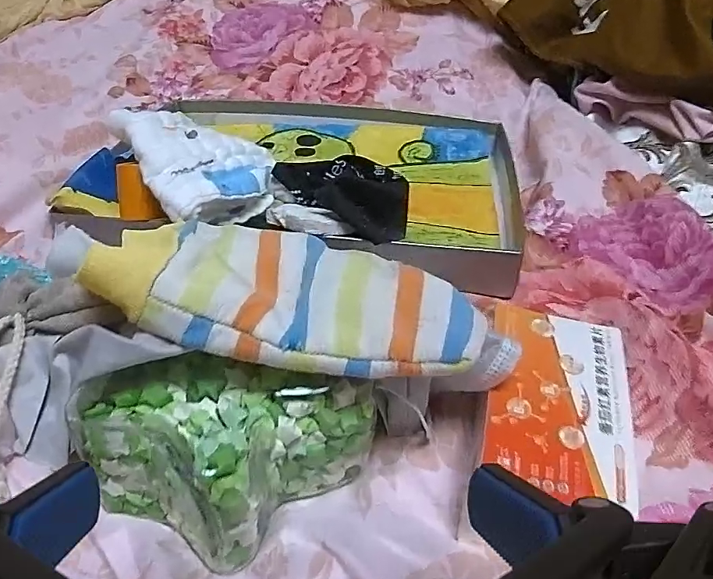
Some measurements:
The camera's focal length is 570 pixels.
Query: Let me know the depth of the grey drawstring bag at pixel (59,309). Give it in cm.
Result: Close to 25.1 centimetres.
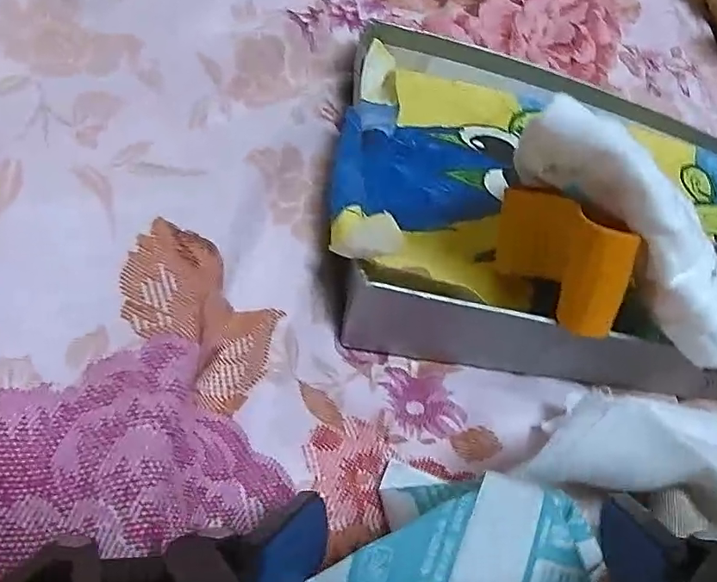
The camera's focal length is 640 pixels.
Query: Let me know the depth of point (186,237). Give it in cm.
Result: Close to 18.7 centimetres.
